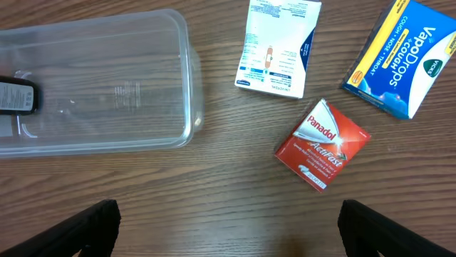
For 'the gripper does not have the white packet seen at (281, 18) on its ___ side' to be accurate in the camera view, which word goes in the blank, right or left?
Left

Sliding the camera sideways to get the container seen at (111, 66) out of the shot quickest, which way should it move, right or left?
Right

